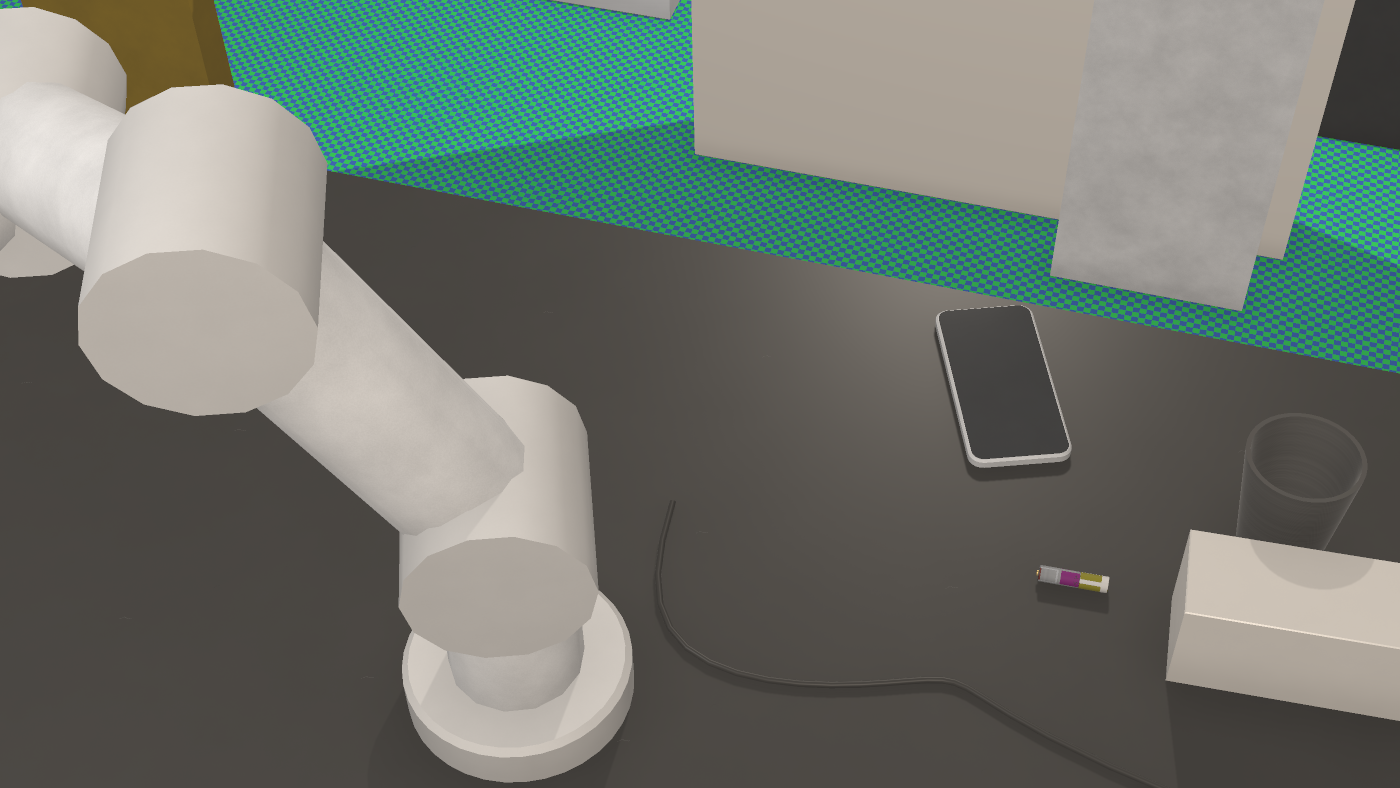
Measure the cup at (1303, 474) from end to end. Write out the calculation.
Actual span ≈ 8.3 cm
Endpoints: (1292, 545), (1313, 415)
Span in the image = √((1313 - 1292)² + (545 - 415)²) = 132 px
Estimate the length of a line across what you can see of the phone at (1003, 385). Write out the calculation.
Actual span ≈ 7.1 cm
Endpoints: (953, 398), (1050, 374)
Span in the image = √((1050 - 953)² + (398 - 374)²) = 100 px
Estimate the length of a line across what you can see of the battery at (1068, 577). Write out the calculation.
Actual span ≈ 4.5 cm
Endpoints: (1037, 572), (1108, 585)
Span in the image = √((1108 - 1037)² + (585 - 572)²) = 72 px
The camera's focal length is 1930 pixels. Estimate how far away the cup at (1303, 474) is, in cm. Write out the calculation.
Distance from the camera = focal length × actual span / span in the image = 1930 × 8.3 / 132 = 121.4 cm
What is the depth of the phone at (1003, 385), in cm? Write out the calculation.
Distance from the camera = focal length × actual span / span in the image = 1930 × 7.1 / 100 = 137.0 cm
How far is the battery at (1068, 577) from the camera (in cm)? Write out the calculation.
Distance from the camera = focal length × actual span / span in the image = 1930 × 4.5 / 72 = 120.6 cm
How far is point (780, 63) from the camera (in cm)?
267.2
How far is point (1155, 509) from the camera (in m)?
1.271
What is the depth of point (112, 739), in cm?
116.3
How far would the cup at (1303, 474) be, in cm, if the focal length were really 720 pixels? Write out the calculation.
Distance from the camera = focal length × actual span / span in the image = 720 × 8.3 / 132 = 45.3 cm
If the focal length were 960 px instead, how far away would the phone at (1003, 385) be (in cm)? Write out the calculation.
Distance from the camera = focal length × actual span / span in the image = 960 × 7.1 / 100 = 68.2 cm
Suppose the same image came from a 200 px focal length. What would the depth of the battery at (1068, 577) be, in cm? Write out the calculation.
Distance from the camera = focal length × actual span / span in the image = 200 × 4.5 / 72 = 12.5 cm
